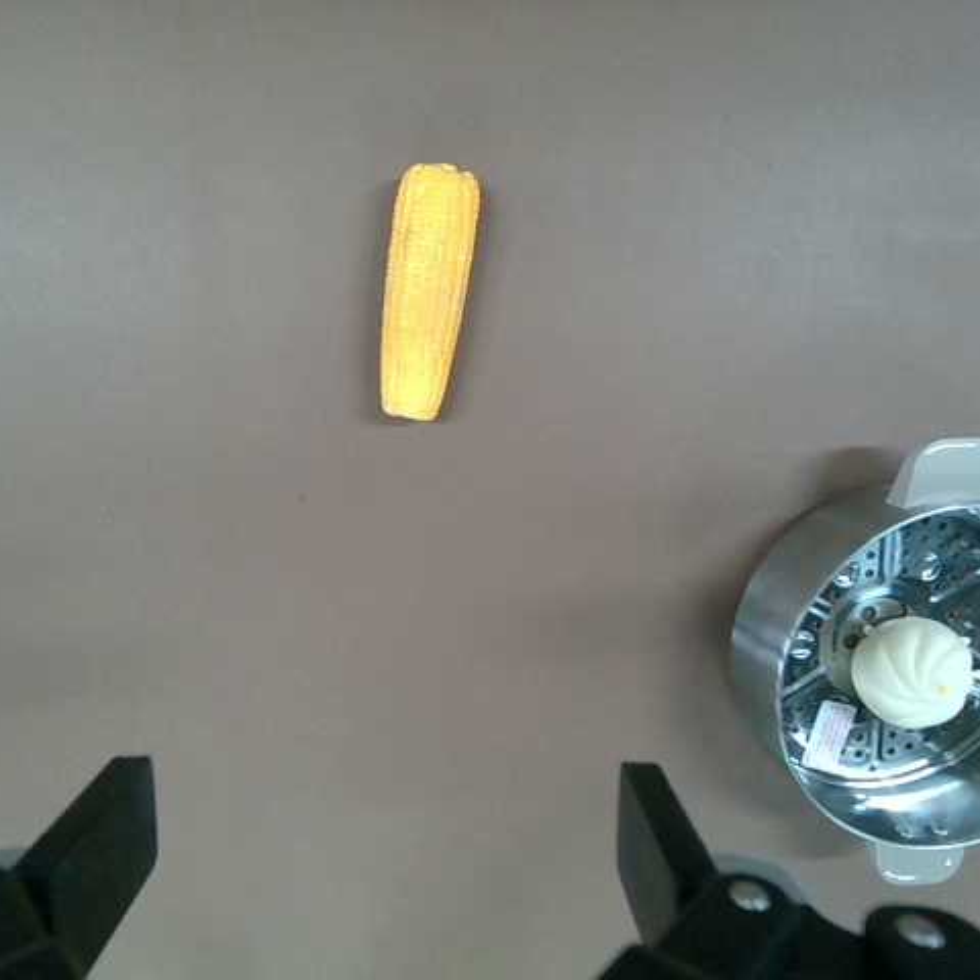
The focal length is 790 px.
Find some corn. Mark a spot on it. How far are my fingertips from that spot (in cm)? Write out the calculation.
Where the fingertips would meet: pixel (394, 780), depth ≈ 16.4 cm
Corn: pixel (433, 223), depth ≈ 46.8 cm
Ahead = object depth − fingertip depth = 46.8 − 16.4 = 30.4 cm
Right of the fingertips ≈ 0.3 cm
Down from the fingertips ≈ -22.0 cm
Straight-line distance = √(ahead² + right² + down²) = √(30.4² + 0.3² + (-22.0)²) = 37.5 cm
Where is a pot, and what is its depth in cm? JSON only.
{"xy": [934, 550], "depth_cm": 57.1}
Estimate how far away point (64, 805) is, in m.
0.58
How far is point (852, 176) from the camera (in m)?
0.52
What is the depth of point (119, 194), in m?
0.50
